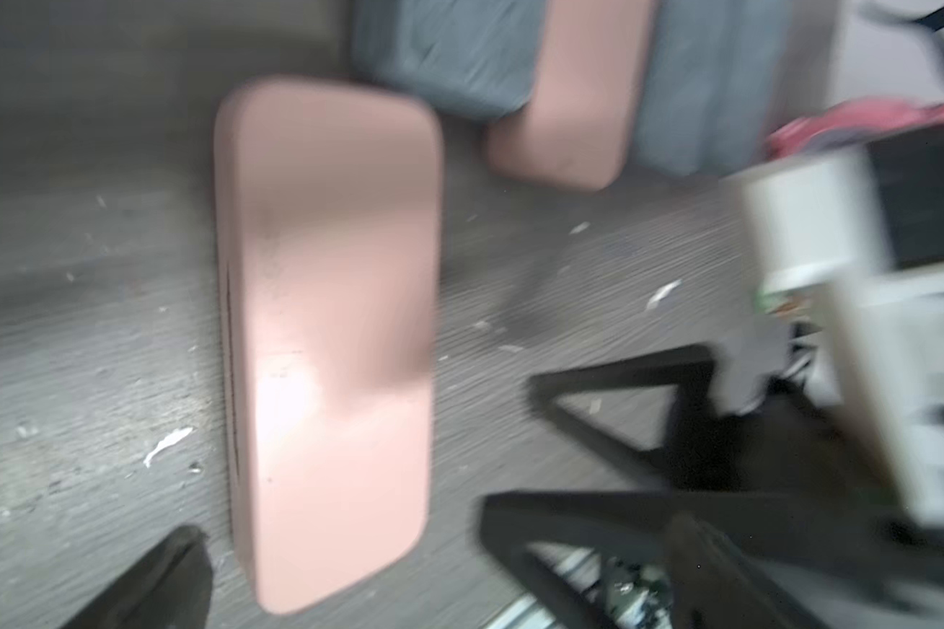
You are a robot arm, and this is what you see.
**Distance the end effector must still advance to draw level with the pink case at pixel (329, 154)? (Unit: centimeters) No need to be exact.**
7 centimeters forward.

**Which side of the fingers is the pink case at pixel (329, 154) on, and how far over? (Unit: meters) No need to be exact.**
0.03 meters left or so.

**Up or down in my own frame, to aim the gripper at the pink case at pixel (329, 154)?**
The gripper should go up.

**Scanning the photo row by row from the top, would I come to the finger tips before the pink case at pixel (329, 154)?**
No.

